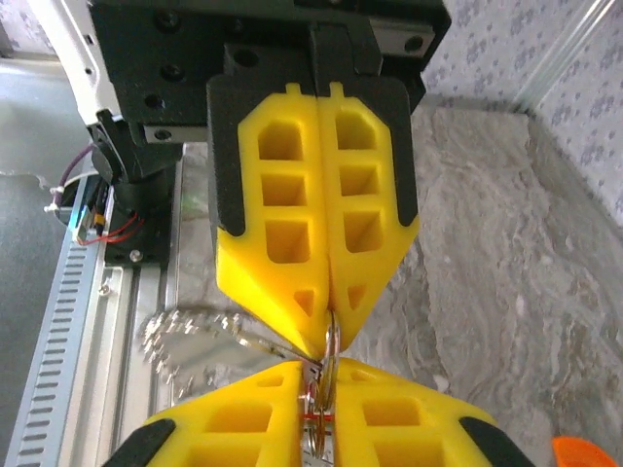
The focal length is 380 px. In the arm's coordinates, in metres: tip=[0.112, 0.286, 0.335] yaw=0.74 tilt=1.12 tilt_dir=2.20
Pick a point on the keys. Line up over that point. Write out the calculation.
Keys: pixel (320, 414)
Where the gripper would land: (317, 377)
Gap right in the picture ≈ 0.000 m
Gap up in the picture ≈ -0.010 m
Picture right, in the arm's axes = (cos(yaw), sin(yaw)) = (cos(0.74), sin(0.74)) = (0.738, 0.674)
Picture up, in the arm's axes = (-sin(yaw), cos(yaw)) = (-0.674, 0.738)
Move = gap right × picture right + gap up × picture up = 0.000 × (0.738, 0.674) + (-0.010) × (-0.674, 0.738) = (0.007, -0.007) m
Goal = tip + move = (0.112, 0.286) + (0.007, -0.007) = (0.119, 0.279) m
Length of the move = √(0.007² + (-0.007)²) = 0.010 m
Already lined up (within 0.02 m)? 0.010 < 0.02, so yes
